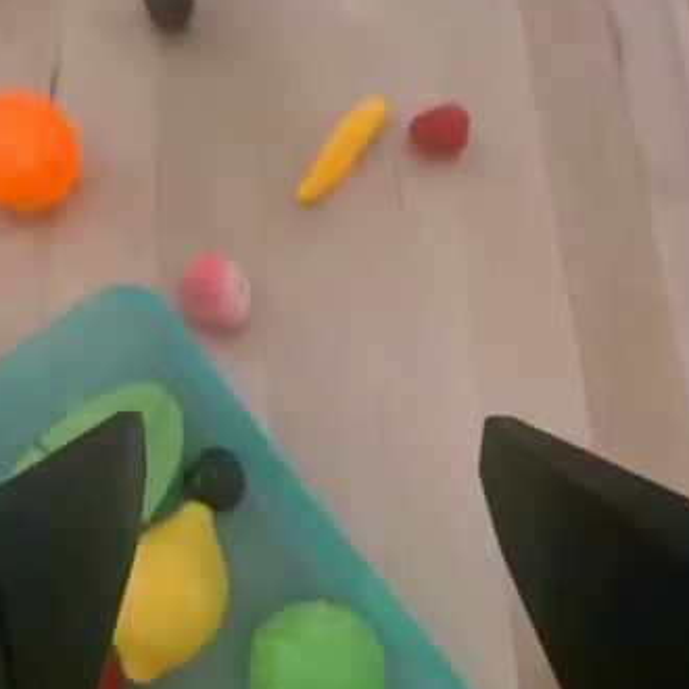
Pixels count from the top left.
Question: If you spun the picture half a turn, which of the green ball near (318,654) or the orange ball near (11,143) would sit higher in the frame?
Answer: The green ball

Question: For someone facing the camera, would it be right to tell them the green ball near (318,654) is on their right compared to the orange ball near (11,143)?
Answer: No

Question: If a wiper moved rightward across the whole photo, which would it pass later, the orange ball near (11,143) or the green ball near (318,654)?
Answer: The green ball

